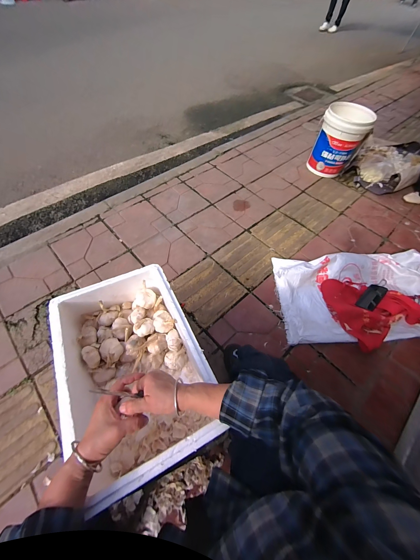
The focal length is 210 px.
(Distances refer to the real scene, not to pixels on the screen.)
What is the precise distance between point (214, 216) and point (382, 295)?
0.982m

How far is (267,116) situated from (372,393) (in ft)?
8.716

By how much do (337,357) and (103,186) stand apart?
5.776 feet

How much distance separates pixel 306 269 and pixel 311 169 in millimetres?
1060

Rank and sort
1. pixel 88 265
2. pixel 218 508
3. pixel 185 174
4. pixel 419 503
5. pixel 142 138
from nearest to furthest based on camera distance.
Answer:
pixel 419 503 → pixel 218 508 → pixel 88 265 → pixel 185 174 → pixel 142 138

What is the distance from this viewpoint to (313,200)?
1.465 metres

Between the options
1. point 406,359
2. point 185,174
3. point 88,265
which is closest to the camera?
point 406,359

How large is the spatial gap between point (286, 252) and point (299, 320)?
41.6 centimetres

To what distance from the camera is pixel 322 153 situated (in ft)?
4.967

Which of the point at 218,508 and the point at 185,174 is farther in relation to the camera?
the point at 185,174

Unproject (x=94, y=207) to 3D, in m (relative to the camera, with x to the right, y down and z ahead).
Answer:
(-0.745, -0.466, 1.366)

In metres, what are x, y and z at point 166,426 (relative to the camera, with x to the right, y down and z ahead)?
(-0.104, 0.353, 0.511)

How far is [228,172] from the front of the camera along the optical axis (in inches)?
62.36

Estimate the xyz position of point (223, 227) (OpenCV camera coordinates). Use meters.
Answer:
(0.081, -0.318, 1.299)

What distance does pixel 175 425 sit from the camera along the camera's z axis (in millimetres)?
509

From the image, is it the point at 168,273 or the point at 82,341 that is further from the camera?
the point at 168,273

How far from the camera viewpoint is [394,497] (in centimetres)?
17.5

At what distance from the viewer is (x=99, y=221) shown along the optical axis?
4.170 ft

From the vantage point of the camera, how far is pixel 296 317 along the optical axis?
98.4 cm

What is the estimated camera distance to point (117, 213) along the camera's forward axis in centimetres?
130.9

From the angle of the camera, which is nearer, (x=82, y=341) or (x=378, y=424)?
(x=82, y=341)

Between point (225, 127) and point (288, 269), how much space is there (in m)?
1.801

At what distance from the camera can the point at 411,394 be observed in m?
0.841
